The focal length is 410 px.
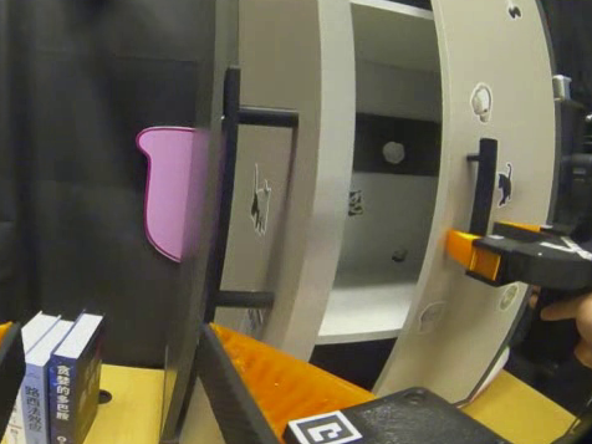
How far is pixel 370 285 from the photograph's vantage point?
2.337 feet

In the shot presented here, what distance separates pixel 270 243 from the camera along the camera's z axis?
0.676 feet

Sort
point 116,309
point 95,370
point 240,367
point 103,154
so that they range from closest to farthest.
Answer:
point 240,367
point 95,370
point 103,154
point 116,309

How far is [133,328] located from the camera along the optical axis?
0.77m

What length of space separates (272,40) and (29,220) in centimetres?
64.1

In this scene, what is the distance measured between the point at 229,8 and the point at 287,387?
382 millimetres

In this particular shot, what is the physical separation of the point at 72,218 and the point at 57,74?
0.32m

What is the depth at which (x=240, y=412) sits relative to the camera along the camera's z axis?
100 millimetres

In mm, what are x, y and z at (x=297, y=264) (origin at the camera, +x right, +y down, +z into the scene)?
(2, 19, 162)

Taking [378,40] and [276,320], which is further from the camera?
[378,40]

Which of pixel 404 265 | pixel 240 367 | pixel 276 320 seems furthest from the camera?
pixel 404 265

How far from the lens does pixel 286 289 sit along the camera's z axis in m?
0.17

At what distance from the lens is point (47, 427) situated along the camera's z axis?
1.385ft

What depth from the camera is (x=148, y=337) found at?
78.3cm

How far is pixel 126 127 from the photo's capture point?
2.123 ft

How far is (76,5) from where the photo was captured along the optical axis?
21.60 inches

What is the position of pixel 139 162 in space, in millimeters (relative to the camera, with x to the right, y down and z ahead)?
(-282, -123, 674)

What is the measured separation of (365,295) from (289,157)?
51.2 cm

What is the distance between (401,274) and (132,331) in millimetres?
564

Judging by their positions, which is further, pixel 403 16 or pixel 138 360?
pixel 138 360

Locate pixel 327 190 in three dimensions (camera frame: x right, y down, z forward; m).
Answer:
(0.012, -0.013, 0.152)

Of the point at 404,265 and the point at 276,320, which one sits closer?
the point at 276,320
